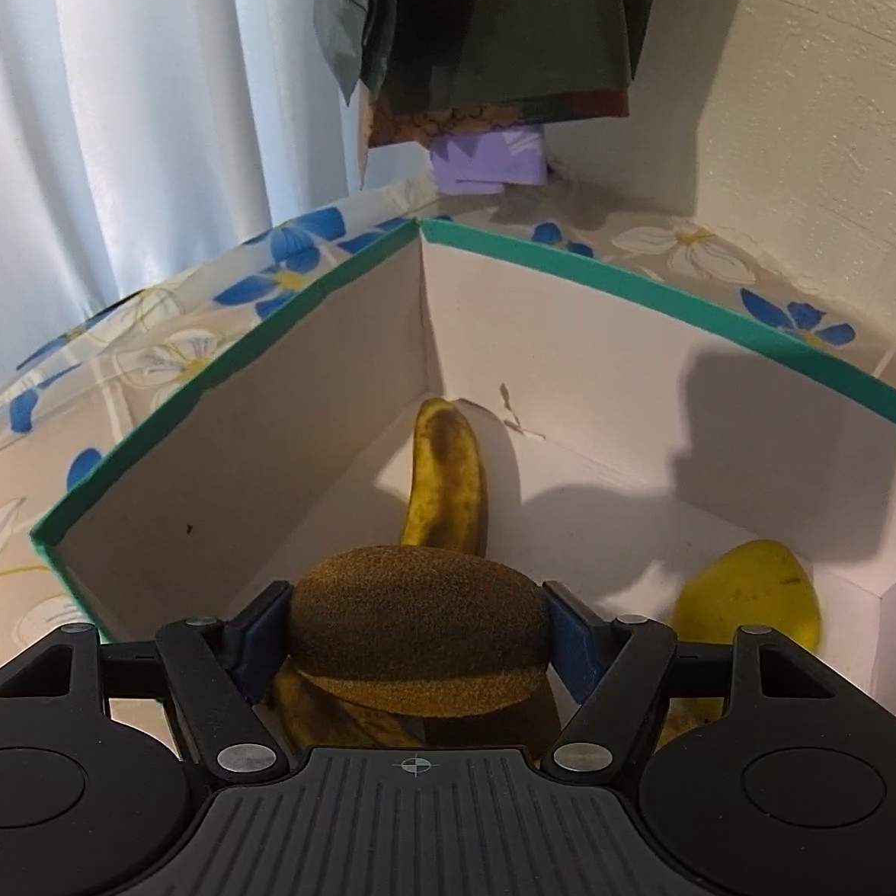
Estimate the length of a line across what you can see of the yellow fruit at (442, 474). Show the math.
Real span: about 3.1 cm
Edge pixels: (413, 471), (483, 480)
Span in pixels = sqrt((483 - 413)^2 + (480 - 471)^2) = 71 px
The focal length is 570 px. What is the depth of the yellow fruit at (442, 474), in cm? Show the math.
Depth = focal length * real span / span in pixels = 570 * 3.1 / 71 = 24.9 cm
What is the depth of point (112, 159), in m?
0.361
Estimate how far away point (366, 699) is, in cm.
12.2
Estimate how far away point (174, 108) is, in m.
0.360
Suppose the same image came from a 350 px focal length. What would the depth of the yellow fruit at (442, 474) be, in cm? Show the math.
Depth = focal length * real span / span in pixels = 350 * 3.1 / 71 = 15.3 cm
